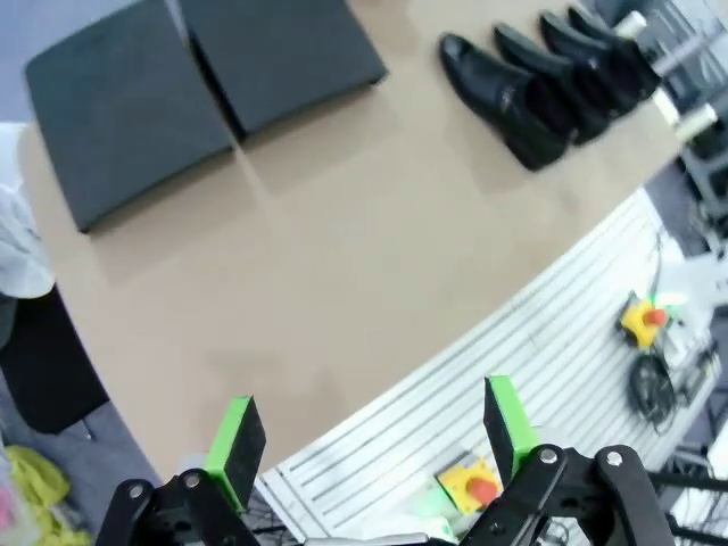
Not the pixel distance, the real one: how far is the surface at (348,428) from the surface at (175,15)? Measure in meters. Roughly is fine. ~0.67 m
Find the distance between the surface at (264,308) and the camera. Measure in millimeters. ~485 mm
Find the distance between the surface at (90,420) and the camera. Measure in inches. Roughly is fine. ~45 in
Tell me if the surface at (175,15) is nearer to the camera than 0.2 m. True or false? False
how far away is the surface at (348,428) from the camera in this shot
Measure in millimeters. ~619 mm
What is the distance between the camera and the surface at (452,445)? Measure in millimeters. ~648 mm
